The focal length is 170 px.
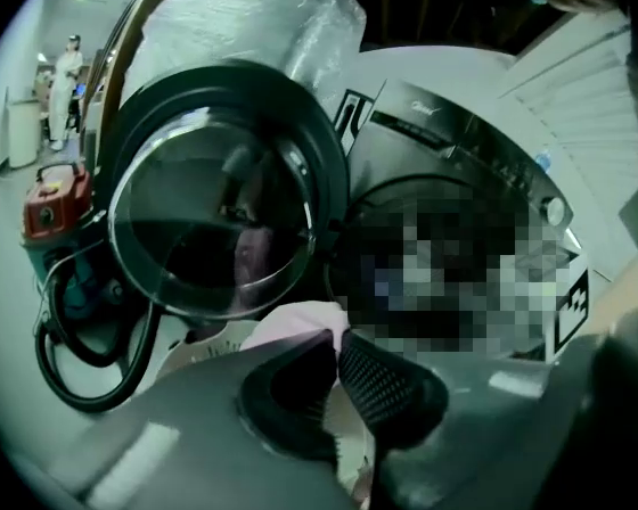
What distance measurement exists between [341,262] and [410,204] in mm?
224

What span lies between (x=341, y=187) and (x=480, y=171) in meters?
0.29

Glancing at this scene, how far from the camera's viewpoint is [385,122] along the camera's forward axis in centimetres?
29.3

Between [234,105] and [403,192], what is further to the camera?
[403,192]

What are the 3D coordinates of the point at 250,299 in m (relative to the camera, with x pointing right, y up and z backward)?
(-0.126, -0.083, -0.302)

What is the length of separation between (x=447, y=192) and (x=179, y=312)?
21.22 inches

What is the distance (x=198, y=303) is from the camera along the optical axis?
10.69 inches

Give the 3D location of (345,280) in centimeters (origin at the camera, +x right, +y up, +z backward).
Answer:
(7.1, -6.9, -45.3)

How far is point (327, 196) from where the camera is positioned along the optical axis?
300 mm

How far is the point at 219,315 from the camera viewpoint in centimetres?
26.6

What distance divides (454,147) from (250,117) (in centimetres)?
36.8

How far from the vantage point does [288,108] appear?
19.0 centimetres

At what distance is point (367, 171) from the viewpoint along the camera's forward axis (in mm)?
340

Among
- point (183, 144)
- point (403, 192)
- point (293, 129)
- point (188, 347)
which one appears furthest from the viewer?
point (403, 192)

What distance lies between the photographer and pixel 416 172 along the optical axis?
0.29m

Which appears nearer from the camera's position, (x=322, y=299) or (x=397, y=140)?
(x=397, y=140)

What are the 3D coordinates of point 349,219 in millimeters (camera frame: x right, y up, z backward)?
(70, 84, -388)

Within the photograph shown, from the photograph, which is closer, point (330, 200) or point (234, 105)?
point (234, 105)

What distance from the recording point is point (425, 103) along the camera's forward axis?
0.24 metres

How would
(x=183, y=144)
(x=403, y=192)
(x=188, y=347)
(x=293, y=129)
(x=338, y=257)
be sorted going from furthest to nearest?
1. (x=338, y=257)
2. (x=403, y=192)
3. (x=188, y=347)
4. (x=293, y=129)
5. (x=183, y=144)

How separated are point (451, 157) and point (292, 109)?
0.31m

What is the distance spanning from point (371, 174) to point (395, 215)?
10.5cm

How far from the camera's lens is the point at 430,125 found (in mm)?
253
